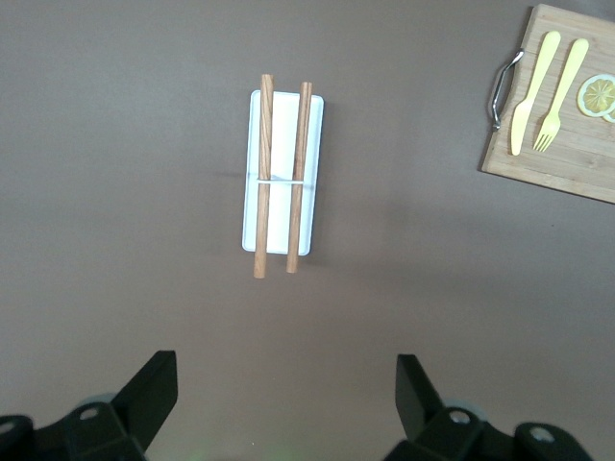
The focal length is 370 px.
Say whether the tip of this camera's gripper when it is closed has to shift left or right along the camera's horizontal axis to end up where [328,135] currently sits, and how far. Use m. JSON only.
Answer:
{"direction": "right", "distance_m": 0.037}

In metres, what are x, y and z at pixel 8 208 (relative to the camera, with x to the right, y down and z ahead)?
(-0.464, -0.039, 0.566)

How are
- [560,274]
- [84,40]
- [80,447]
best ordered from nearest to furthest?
[80,447]
[84,40]
[560,274]

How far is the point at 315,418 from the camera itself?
2.172 feet

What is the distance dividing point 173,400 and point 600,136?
677mm

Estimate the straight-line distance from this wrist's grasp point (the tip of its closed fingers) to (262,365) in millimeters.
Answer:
504

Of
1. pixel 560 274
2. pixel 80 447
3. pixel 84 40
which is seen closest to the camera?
pixel 80 447

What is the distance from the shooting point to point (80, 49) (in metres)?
0.522

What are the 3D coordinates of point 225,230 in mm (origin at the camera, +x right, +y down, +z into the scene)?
(-134, -6, 585)

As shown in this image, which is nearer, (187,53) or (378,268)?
(187,53)

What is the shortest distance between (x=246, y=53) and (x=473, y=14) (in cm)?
33.0

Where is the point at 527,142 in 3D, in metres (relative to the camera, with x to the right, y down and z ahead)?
(0.326, -0.139, 0.557)

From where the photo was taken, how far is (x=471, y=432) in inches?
3.84

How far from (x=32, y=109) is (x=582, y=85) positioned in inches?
31.70

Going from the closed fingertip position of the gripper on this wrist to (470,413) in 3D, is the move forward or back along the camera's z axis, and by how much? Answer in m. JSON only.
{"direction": "back", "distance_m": 0.059}

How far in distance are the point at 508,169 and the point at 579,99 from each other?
13.9 cm

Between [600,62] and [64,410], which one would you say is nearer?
[600,62]

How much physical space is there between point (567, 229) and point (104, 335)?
0.783m

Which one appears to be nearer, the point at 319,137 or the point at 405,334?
the point at 319,137

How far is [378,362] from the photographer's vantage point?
642mm

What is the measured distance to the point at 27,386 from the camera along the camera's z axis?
631 millimetres

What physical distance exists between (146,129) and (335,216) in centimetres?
31.3

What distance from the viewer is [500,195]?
23.11 inches

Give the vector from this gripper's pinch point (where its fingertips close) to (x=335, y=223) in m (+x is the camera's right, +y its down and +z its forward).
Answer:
(0.050, -0.080, 0.424)

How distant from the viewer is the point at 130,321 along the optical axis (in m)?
0.612

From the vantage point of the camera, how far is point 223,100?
1.784 feet

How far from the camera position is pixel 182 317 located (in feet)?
2.012
